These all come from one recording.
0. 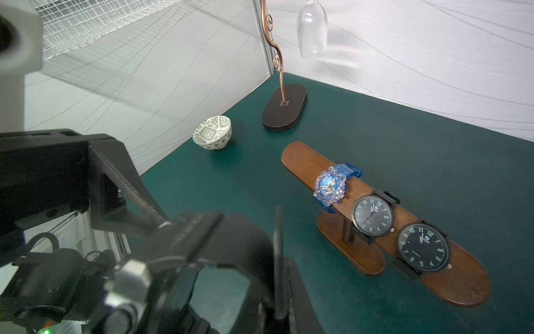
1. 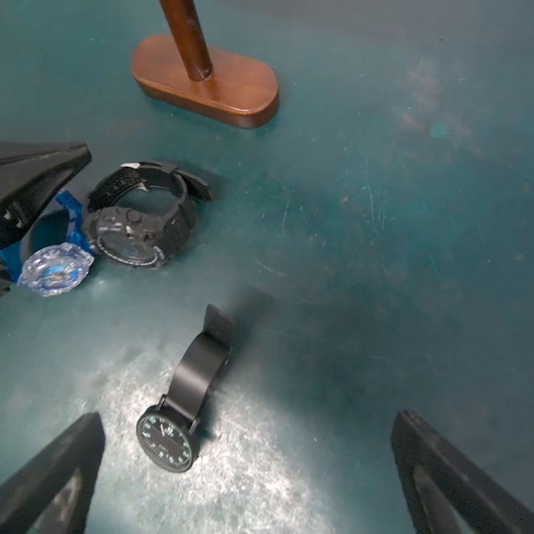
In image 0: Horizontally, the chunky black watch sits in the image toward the right.
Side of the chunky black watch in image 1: left.
